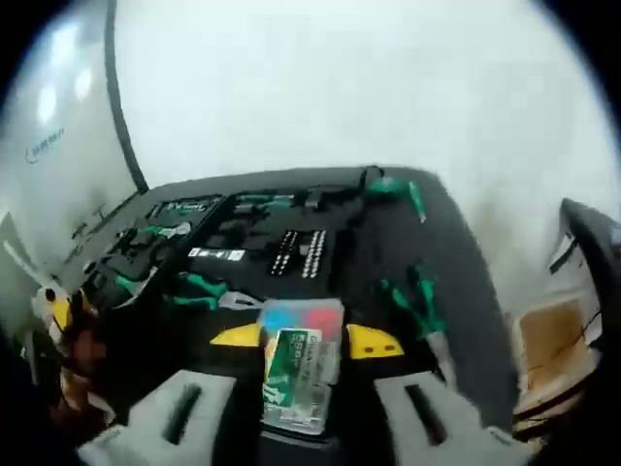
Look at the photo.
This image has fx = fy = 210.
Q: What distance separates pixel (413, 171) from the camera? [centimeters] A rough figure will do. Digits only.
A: 45
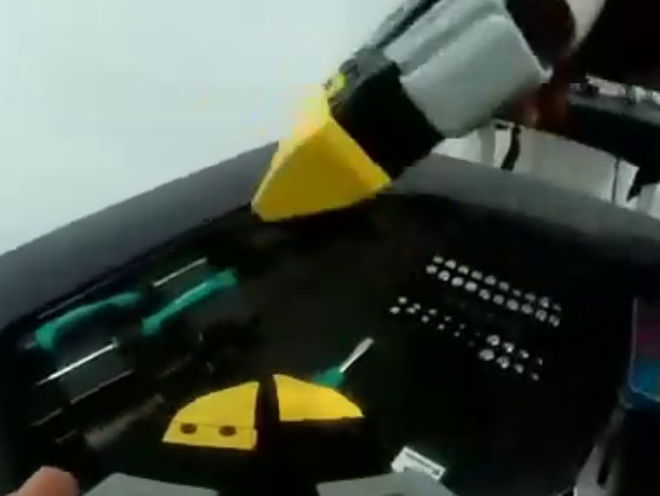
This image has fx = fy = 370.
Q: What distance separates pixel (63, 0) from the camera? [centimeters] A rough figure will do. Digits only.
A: 23
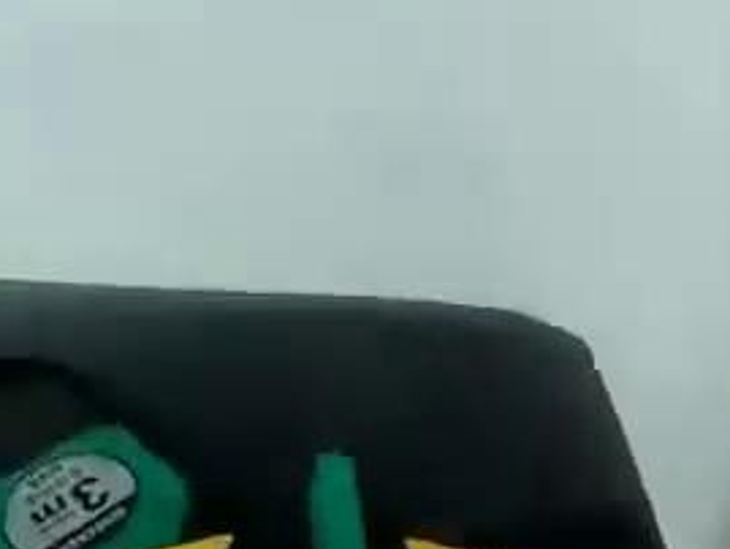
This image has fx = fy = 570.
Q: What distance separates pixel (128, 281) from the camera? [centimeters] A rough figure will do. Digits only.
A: 29
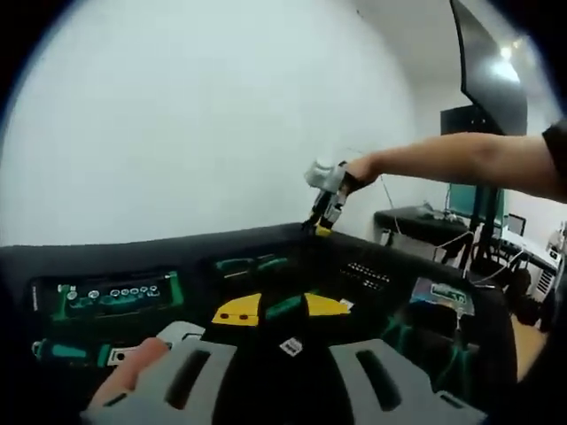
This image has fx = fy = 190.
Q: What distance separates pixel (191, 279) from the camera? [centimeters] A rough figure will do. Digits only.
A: 20
